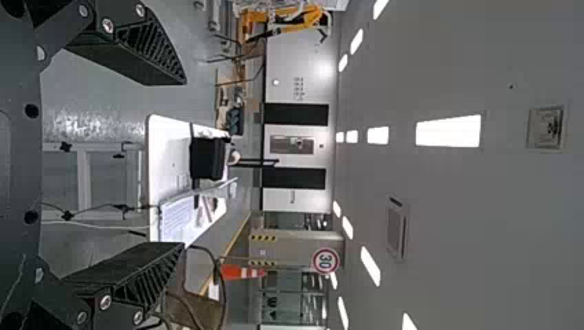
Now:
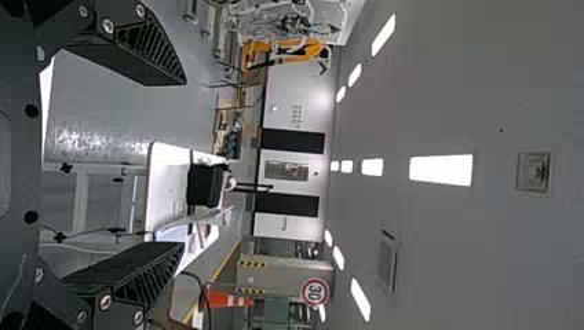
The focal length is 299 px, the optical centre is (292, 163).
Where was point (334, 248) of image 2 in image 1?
[342, 218]
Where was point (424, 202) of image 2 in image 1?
[432, 167]
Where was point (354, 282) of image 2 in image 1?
[364, 250]
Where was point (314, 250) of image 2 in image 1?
[323, 222]
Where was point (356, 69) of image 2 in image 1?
[357, 35]
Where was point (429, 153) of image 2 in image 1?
[434, 117]
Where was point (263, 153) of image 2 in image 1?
[267, 128]
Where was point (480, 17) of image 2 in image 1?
out of view
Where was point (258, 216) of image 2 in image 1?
[266, 191]
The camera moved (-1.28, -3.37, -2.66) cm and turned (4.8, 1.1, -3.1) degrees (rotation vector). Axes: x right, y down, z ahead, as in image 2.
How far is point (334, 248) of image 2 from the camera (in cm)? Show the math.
In image 1: (342, 218)
Lens distortion: small
With the camera's turn undone = (342, 218) rotated by (-4.8, -1.1, 3.1) degrees = (333, 247)
Parallax in x = 333 - 334 = -1 px, too small to triangulate
Depth ≈ 833.2 cm
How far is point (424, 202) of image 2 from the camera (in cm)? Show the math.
In image 1: (432, 167)
Lens distortion: small
With the camera's turn undone = (432, 167) rotated by (-4.8, -1.1, 3.1) degrees = (425, 199)
Parallax in y = 199 - 202 = -3 px, too small to triangulate
Depth ≈ 328.5 cm
